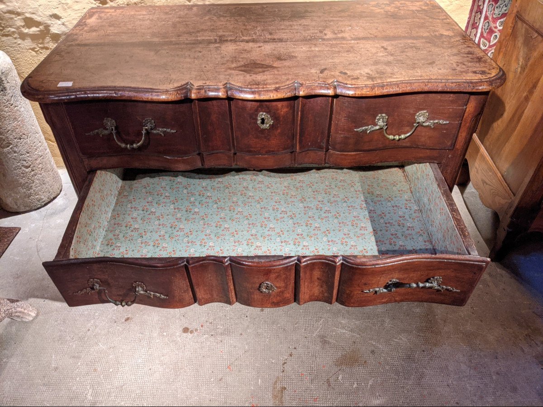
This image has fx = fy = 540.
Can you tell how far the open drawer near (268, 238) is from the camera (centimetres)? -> 139.9 centimetres
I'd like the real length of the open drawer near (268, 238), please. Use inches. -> 40.9 inches
